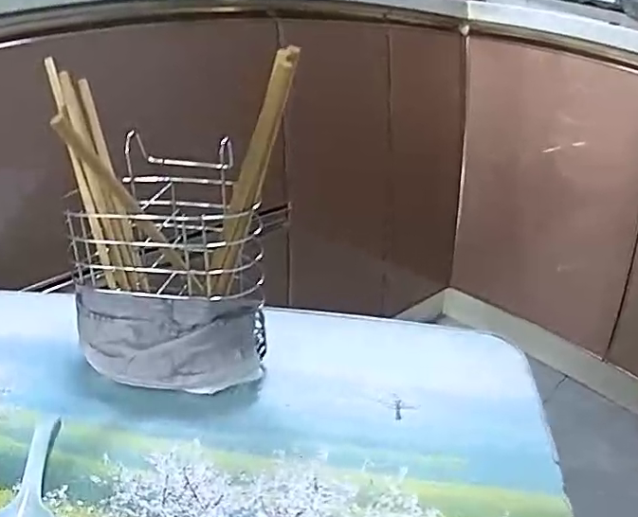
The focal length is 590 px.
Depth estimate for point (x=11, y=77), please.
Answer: About 55.5cm.
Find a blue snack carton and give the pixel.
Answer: I can't find the blue snack carton in this picture.
